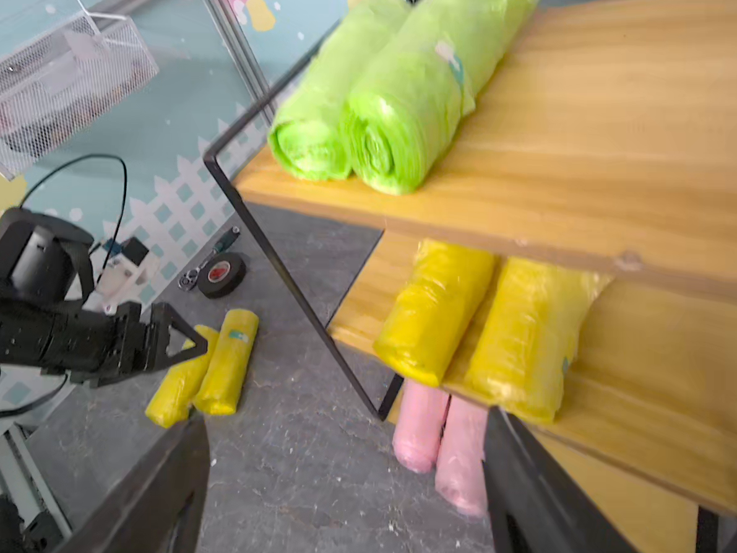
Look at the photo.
> Along the tool's pointing axis, how far past the tip is the pale pink roll at <425, 400>, in centimetres? Answer in JSON.
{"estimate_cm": 23.9}
> Would the gripper have to move left or right to meet the pale pink roll at <425, 400>? Answer in JSON.
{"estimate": "right"}
